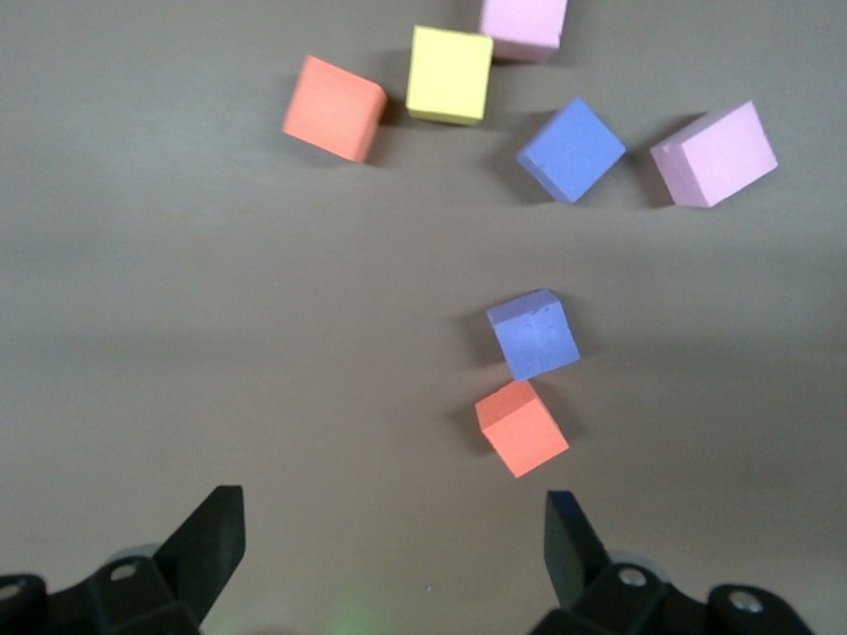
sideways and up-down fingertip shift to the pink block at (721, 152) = 0.249 m to the right and 0.178 m up
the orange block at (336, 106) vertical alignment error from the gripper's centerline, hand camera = 0.213 m up
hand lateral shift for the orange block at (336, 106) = 0.063 m to the left
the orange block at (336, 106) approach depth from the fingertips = 0.263 m
